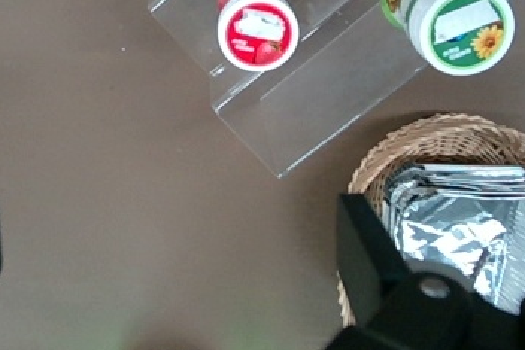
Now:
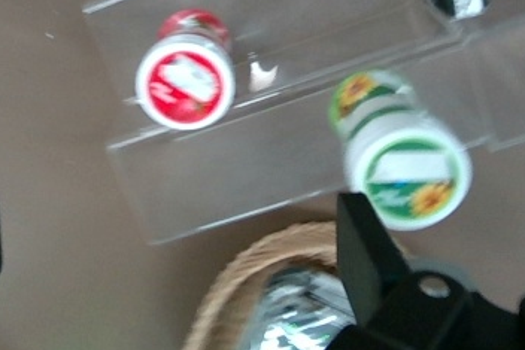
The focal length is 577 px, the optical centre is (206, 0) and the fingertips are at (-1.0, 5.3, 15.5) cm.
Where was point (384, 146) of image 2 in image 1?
[435, 13]
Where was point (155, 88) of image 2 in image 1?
[236, 44]
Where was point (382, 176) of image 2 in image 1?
[442, 38]
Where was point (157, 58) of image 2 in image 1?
[228, 19]
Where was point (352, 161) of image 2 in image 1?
[415, 34]
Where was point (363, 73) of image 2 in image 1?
out of view
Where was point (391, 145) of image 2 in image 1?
[440, 9]
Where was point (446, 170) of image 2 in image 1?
[492, 11]
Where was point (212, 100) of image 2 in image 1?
[285, 36]
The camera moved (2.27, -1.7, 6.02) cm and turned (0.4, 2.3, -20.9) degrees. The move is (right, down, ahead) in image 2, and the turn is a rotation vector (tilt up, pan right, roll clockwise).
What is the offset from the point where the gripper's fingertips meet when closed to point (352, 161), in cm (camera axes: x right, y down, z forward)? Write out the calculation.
Match in image 1: (415, 34)
Lens distortion: small
Without the rotation = (415, 34) rotated by (-0.4, -2.3, 20.9) degrees = (364, 105)
Parallax in y = 105 - 161 = -56 px
Pixels from centre = 105 - 0 = 105 px
Depth = (focal length × move down - pixels from centre × move ahead) / parallax = (577 × (-1.7) - 105 × 6.02) / (-56) = (-980.9 - 632.1) / (-56) = -1613 / (-56) = 28.8 cm
Right of the camera = (x - centre x) × depth / focal length = (352 - 206) × 28.8 / 577 = 7.3 cm
Down from the camera = (y - centre y) × depth / focal length = (161 - 0) × 28.8 / 577 = 8.0 cm
From the fingertips = (right, down, depth) - fingertips = (7.3, 8.0, 28.8) - (-1.0, 5.3, 15.5) = (8.3, 2.7, 13.3) cm
Between the fingers? no
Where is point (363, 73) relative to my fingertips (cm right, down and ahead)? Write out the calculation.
Match in image 1: out of view, so can't triangulate
Estimated depth ≈ 34.5 cm
Right of the camera = (x - centre x) × depth / focal length = (363 - 206) × 34.5 / 577 = 9.4 cm
Down from the camera = (y - centre y) × depth / focal length = (73 - 0) × 34.5 / 577 = 4.4 cm
From the fingertips = (right, down, depth) - fingertips = (9.4, 4.4, 34.5) - (-1.0, 5.3, 15.5) = (10.4, -0.9, 19.0) cm
Between the fingers? no
